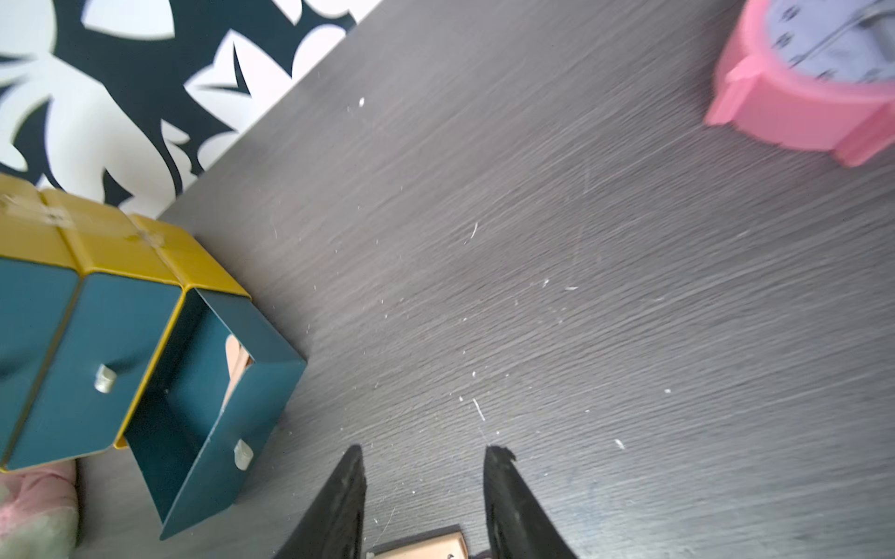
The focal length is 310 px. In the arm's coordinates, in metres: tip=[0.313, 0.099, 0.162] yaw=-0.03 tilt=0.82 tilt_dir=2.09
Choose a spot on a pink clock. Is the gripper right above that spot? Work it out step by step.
Pink clock: at (769, 78)
Going straight down, the gripper lands at: (538, 399)
Gap right in the picture ≈ 0.135 m
Gap up in the picture ≈ 0.165 m
Picture right, in the arm's axes = (cos(yaw), sin(yaw)) = (cos(-0.03), sin(-0.03)) = (1.000, -0.030)
Picture up, in the arm's axes = (-sin(yaw), cos(yaw)) = (0.030, 1.000)
Move = gap right × picture right + gap up × picture up = 0.135 × (1.000, -0.030) + 0.165 × (0.030, 1.000) = (0.140, 0.161) m
New position = tip + move = (0.313, 0.099) + (0.140, 0.161) = (0.453, 0.260) m
Distance to move = √(0.140² + 0.161²) = 0.213 m
Lined up (within 0.02 m)? 0.213 ≥ 0.02, so no
